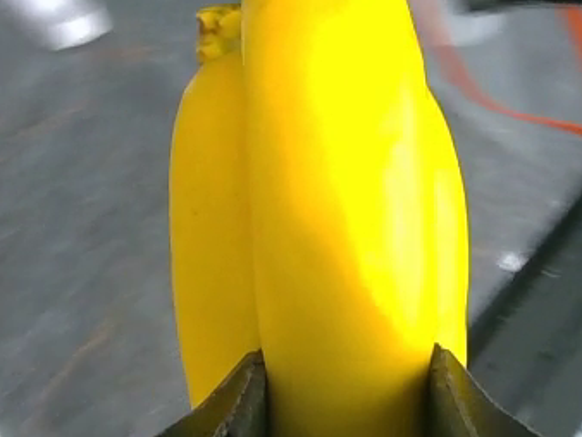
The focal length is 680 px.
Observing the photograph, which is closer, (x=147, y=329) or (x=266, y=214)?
(x=266, y=214)

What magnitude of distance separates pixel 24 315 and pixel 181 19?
217mm

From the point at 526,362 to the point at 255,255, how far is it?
16.94 inches

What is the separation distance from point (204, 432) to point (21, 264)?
34.7 centimetres

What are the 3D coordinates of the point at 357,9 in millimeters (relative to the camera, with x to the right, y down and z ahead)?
(13, -39, 130)

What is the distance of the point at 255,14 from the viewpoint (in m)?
0.14

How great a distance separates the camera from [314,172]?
0.397 feet

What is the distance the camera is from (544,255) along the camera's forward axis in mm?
531

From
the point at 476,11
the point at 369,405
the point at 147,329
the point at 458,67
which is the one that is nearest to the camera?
the point at 369,405

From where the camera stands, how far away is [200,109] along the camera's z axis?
0.15 meters

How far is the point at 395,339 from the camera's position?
121mm

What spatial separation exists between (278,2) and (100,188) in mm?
323

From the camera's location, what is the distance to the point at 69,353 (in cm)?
40.9

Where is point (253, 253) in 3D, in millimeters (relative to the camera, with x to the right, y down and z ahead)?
(-7, 7, 132)

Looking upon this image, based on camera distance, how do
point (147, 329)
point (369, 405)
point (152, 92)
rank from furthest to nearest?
point (152, 92)
point (147, 329)
point (369, 405)

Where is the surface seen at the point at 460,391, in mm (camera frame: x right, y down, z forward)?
(29, 29, 110)

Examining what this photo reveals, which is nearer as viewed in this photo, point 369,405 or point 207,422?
point 207,422

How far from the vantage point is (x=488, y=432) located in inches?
3.62

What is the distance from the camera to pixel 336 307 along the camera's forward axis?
0.12 metres

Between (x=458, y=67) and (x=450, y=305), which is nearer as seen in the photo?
(x=450, y=305)

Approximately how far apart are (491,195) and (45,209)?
321mm

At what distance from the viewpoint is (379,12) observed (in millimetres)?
131
